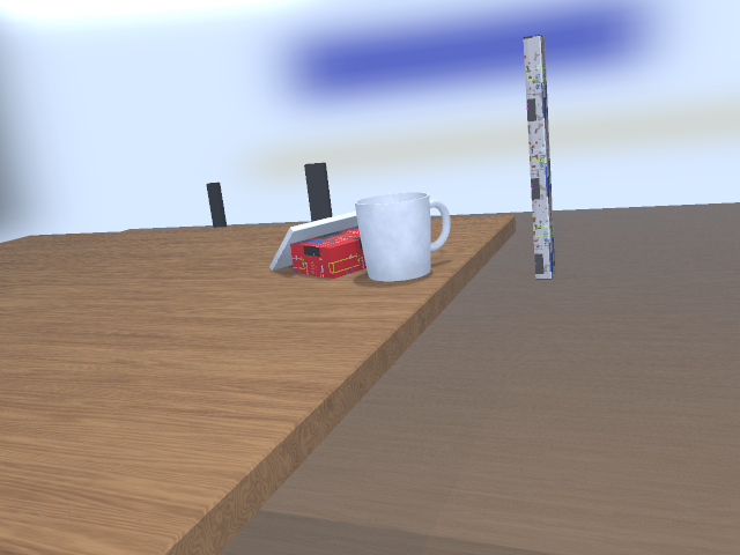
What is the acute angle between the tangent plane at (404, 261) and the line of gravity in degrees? 5 deg
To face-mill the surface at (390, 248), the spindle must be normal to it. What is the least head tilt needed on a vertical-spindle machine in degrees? 85 deg
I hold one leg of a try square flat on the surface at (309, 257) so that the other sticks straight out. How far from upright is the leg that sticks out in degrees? 90 deg
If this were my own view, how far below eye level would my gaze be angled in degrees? 14 deg
